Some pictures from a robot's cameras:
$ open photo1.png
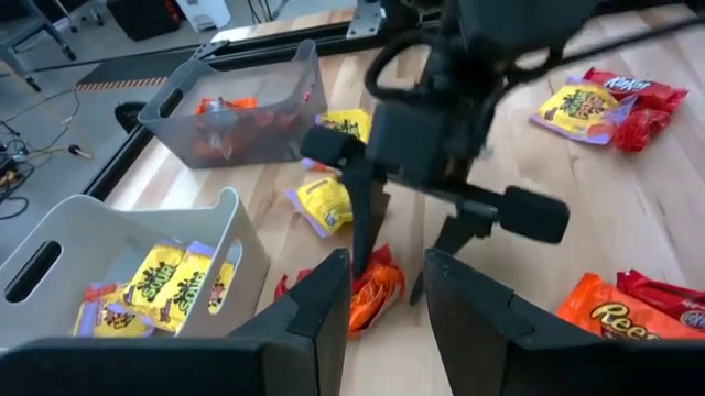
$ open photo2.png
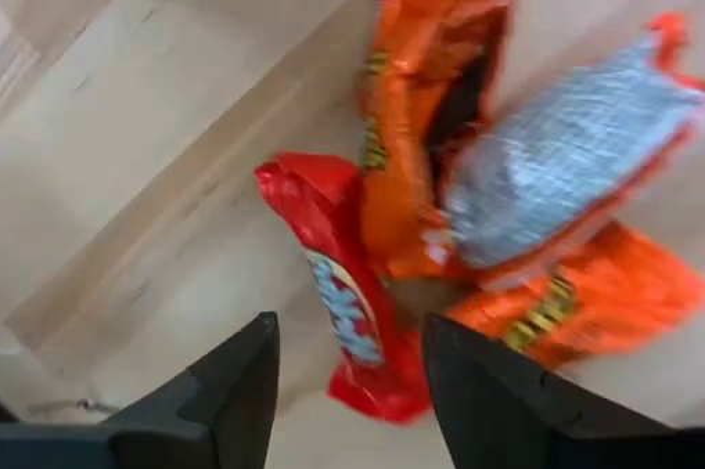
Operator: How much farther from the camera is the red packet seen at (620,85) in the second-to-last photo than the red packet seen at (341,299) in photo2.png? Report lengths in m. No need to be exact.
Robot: 0.23 metres.
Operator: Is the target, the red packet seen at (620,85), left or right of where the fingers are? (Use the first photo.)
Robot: Right.
